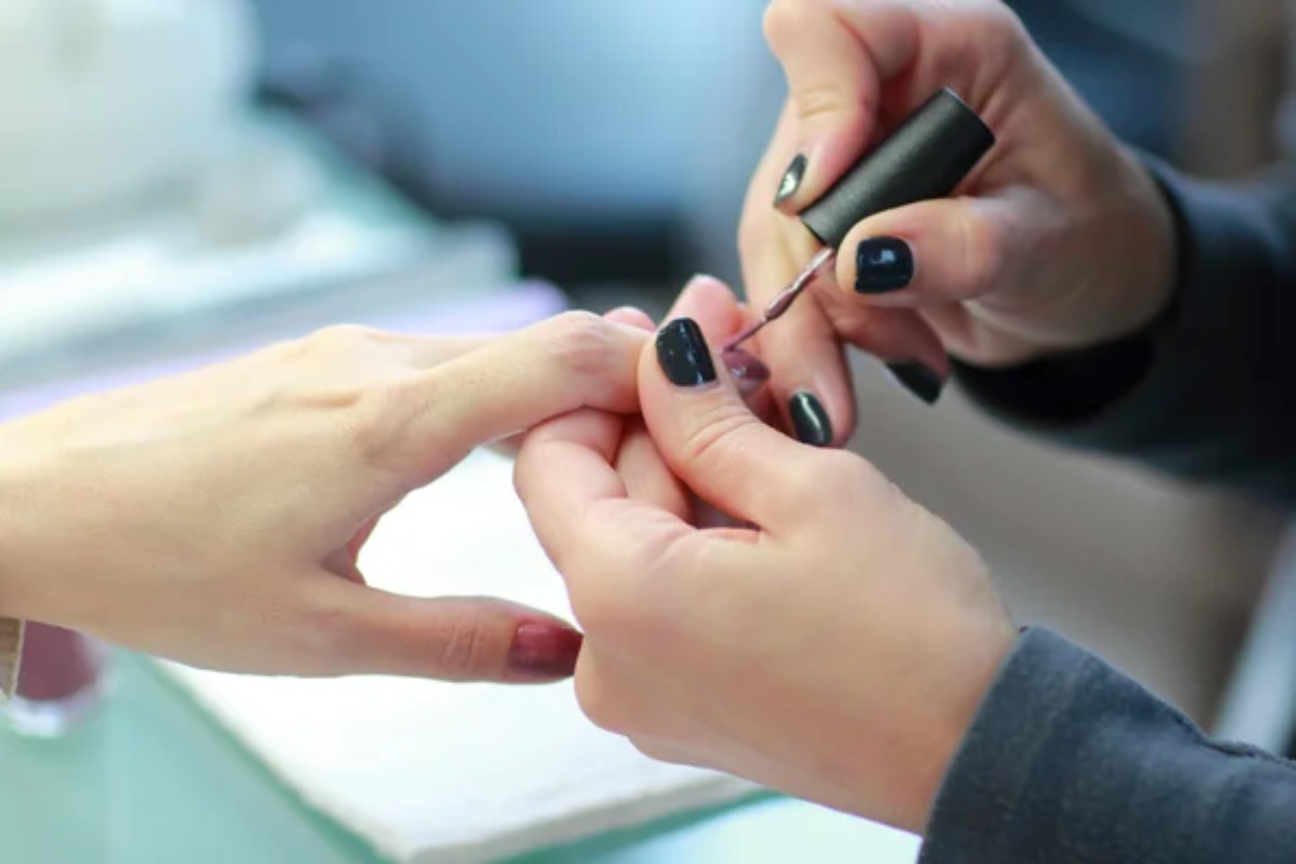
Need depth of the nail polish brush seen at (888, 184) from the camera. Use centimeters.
52.2 centimeters
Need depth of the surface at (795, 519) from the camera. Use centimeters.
44.7 centimeters
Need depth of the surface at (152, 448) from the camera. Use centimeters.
51.7 centimeters
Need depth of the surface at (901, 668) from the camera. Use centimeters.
42.9 centimeters
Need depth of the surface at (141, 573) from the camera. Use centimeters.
50.5 centimeters
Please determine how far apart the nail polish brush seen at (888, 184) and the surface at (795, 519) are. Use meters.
0.102 meters
